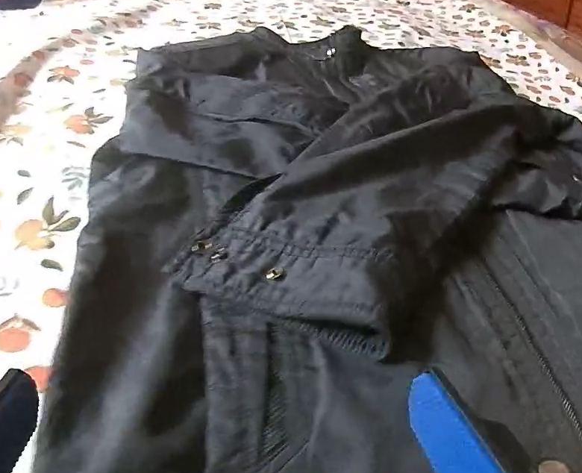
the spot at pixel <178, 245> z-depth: 29.1 cm.
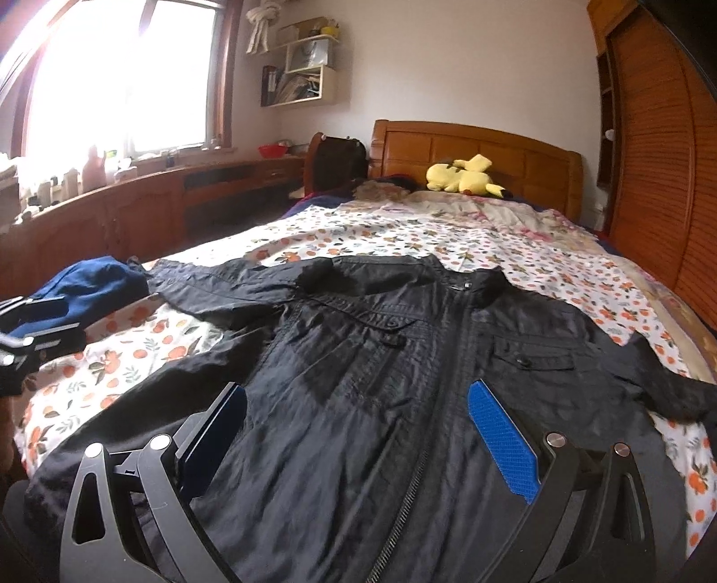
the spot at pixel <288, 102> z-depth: 165.9 cm.
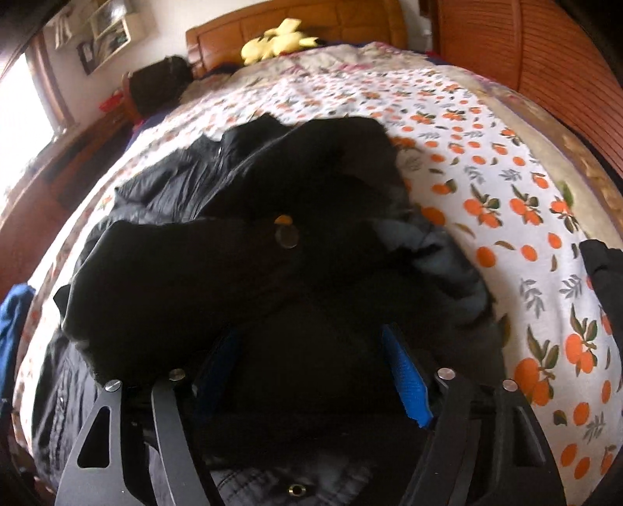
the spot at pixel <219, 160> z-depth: 31.7 cm.
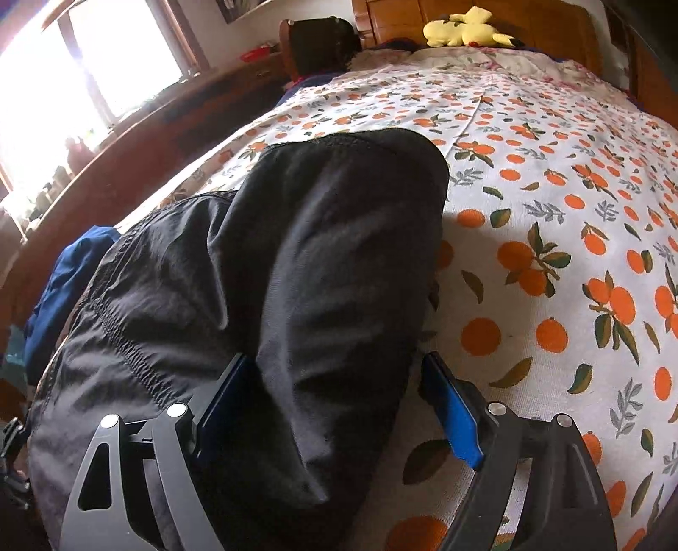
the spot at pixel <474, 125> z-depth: 26.1 cm.
